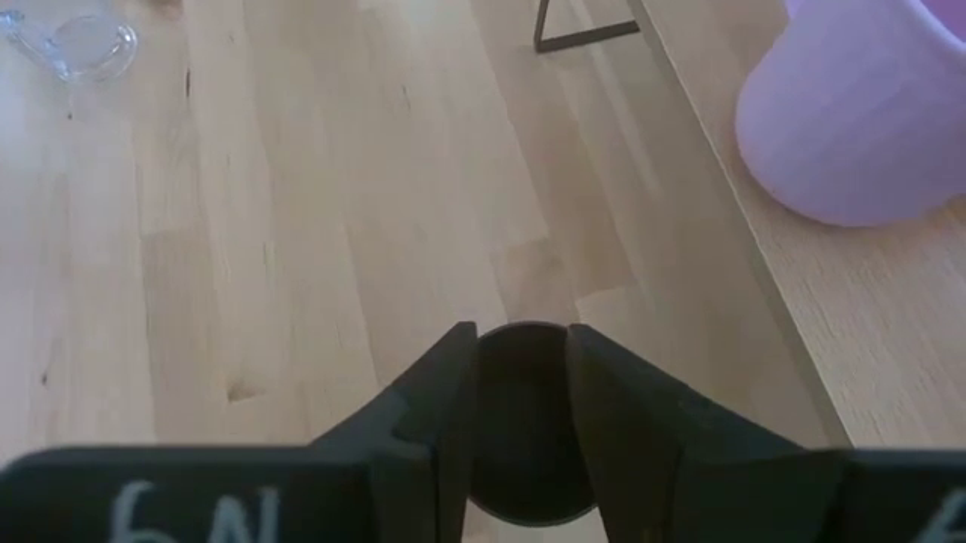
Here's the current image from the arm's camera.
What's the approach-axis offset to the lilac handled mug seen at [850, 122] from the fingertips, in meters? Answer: 0.054 meters
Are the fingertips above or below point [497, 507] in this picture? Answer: above
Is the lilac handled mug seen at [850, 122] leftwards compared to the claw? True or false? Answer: false
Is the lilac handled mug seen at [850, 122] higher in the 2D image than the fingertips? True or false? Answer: true
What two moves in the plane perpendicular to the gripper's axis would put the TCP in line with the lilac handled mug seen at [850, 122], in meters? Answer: 0.098 meters to the right and 0.047 meters up
